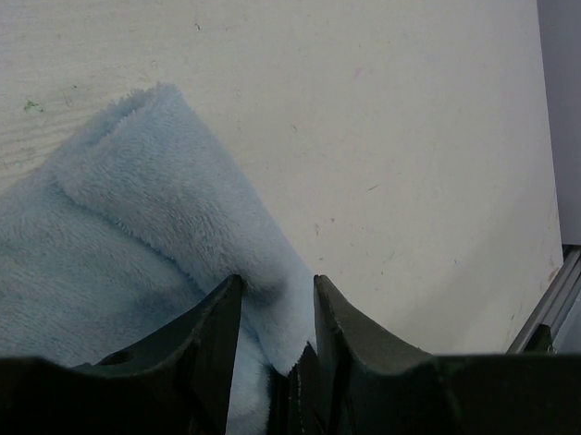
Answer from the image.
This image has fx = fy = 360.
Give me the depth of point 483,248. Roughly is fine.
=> 15 inches
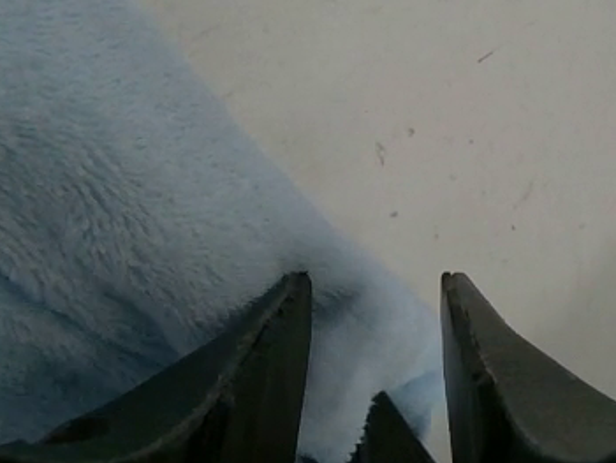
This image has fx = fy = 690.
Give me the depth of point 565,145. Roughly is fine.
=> 11 inches
